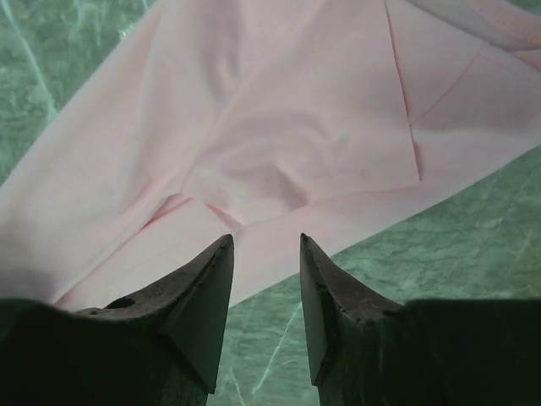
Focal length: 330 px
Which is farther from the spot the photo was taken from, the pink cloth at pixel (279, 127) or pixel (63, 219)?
pixel (63, 219)
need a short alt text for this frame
Pink fabric on a green marbled surface
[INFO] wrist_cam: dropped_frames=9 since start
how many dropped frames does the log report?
9 frames
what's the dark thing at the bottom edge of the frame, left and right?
gripper fingers
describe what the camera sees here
Two black gripper fingers point at a loosely folded pale pink cloth lying on a green marbled surface.
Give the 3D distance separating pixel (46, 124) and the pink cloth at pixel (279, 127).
19.9 centimeters
